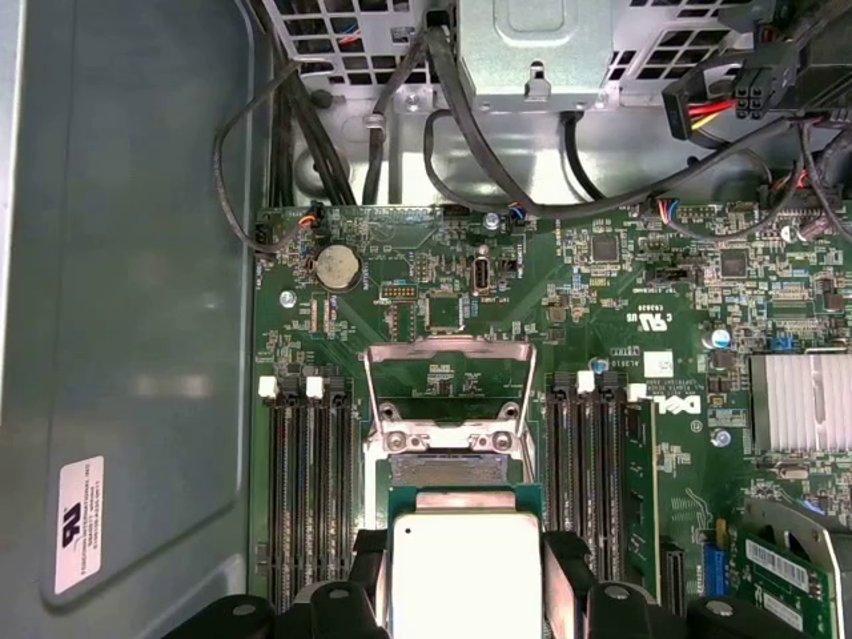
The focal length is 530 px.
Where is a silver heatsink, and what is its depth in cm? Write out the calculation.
Pixel: (800, 392)
Endpoints: (801, 354), (801, 450)
Size in the image = 450 − 354 = 96 px
Actual size ≈ 4.1 cm
Distance from the camera = focal length × actual size / size in the image = 530 × 4.1 / 96 = 22.6 cm
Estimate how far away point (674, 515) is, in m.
0.231
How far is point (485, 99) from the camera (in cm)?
16.9
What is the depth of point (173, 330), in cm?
17.7
